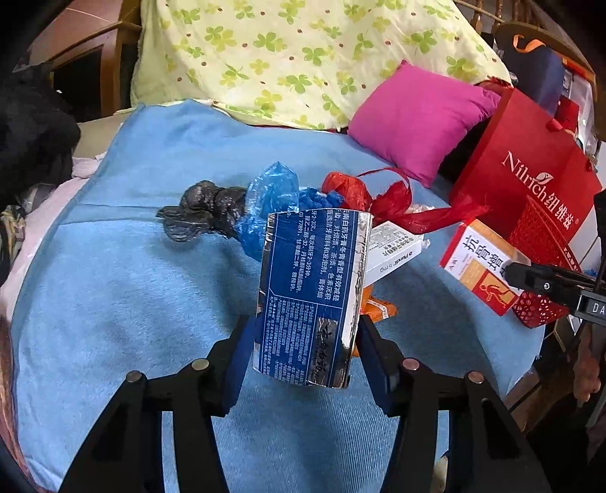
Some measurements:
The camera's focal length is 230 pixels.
* **distant one of the surface at (273, 151), the surface at (254, 190):** surface at (273, 151)
* **distant one of the surface at (253, 422), the surface at (106, 225):** surface at (106, 225)
* **distant one of the surface at (224, 123), the surface at (330, 128):** surface at (330, 128)
* **the surface at (165, 89) range from camera (mm):** 649
